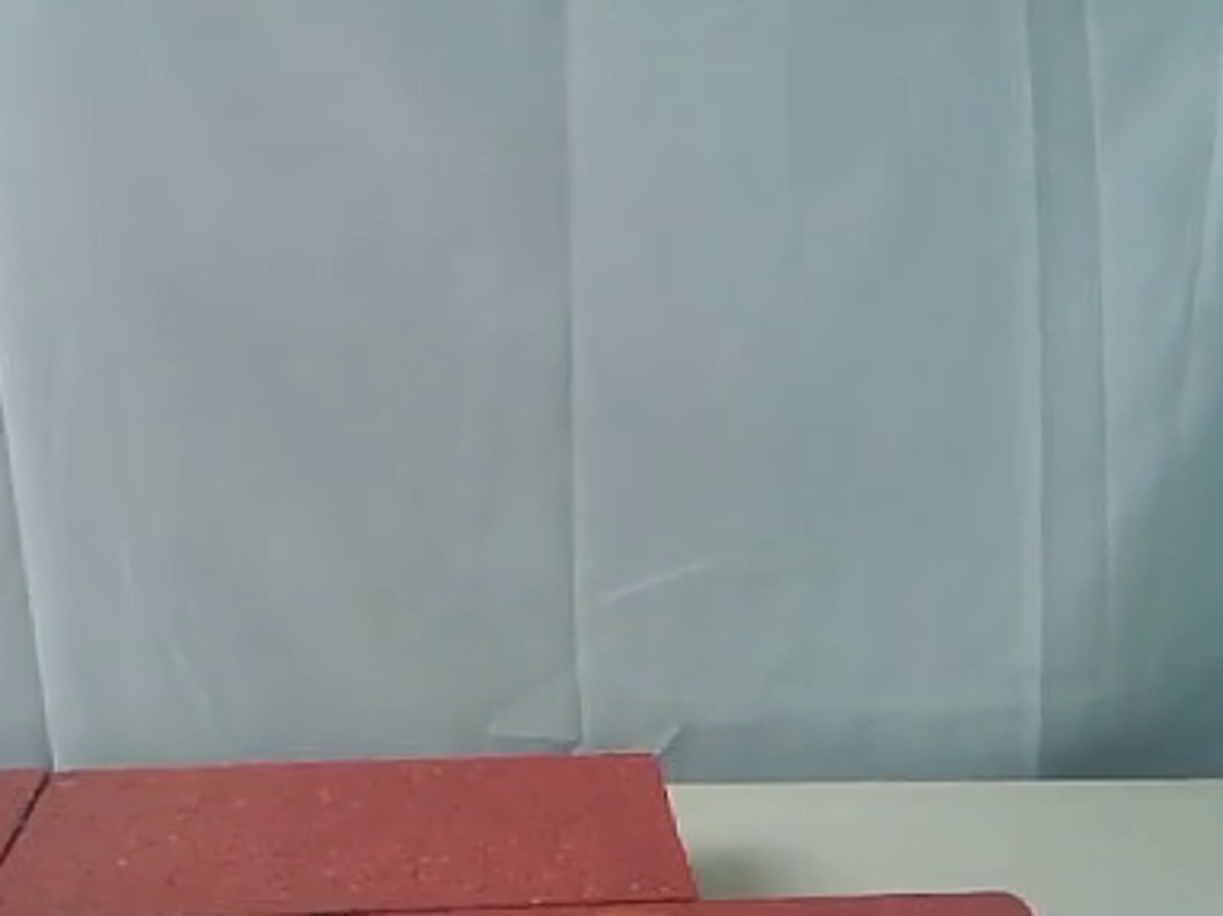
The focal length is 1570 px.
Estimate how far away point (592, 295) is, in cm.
68.2
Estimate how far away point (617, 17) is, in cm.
64.4
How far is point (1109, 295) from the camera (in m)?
0.69
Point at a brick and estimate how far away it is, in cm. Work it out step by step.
Pixel: (234, 840)
Endpoints: (15, 850), (672, 826)
Span in pixels = √((672 − 15)² + (850 − 826)²) = 657 px
True span ≈ 23.4 cm
Distance from the camera = focal length × true span ÷ span in pixels = 1570 × 23.4 ÷ 657 = 55.9 cm
